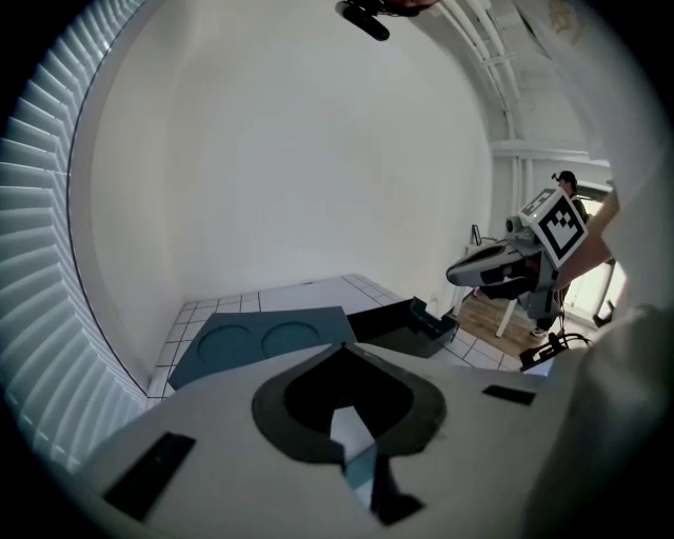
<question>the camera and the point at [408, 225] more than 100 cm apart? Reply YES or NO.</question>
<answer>NO</answer>
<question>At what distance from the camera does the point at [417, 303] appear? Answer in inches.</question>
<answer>13.8 in</answer>
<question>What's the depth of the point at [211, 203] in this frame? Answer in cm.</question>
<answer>33.4 cm</answer>
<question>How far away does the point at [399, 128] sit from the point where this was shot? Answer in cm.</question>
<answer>55.3 cm</answer>
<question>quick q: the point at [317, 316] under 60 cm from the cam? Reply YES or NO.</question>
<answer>YES</answer>
